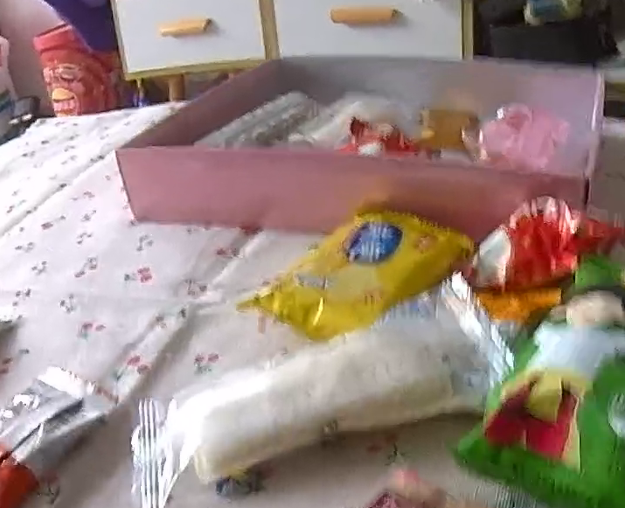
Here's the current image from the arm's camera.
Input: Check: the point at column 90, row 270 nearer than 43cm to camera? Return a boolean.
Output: true
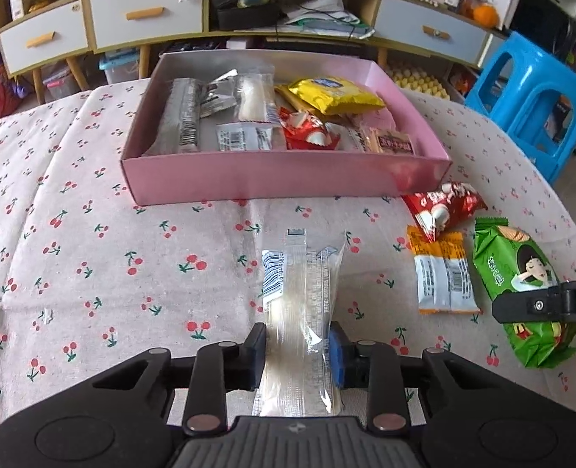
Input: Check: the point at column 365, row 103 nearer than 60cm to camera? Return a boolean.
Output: true
